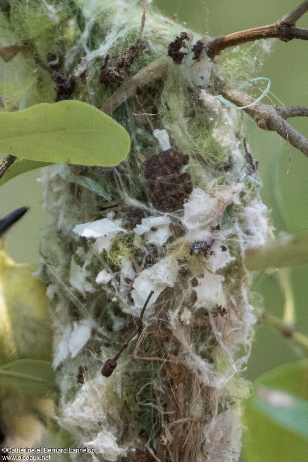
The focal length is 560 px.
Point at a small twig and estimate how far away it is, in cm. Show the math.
Pixel: (139, 329)
Opposite edges: (104, 376), (153, 290)
Apparent size = sqrt((153 - 104)^2 + (376 - 290)^2) = 99 px
Real size: about 2.9 cm
Depth = focal length * real size / apparent size = 560 * 2.9 / 99 = 16.4 cm
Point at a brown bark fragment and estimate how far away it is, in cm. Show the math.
Pixel: (167, 179)
Opposite edges: (167, 149), (169, 210)
Apparent size = sqrt((169 - 167)^2 + (210 - 149)^2) = 61 px
Real size: about 1.9 cm
Depth = focal length * real size / apparent size = 560 * 1.9 / 61 = 17.4 cm
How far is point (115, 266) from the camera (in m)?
0.177
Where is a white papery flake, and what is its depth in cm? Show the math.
Pixel: (207, 208)
Opposite edges: (186, 238), (241, 183)
Apparent size = sqrt((241 - 186)^2 + (238 - 183)^2) = 78 px
Real size: about 2.4 cm
Depth = focal length * real size / apparent size = 560 * 2.4 / 78 = 17.2 cm
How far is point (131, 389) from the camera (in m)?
0.173
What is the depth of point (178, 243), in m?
0.173
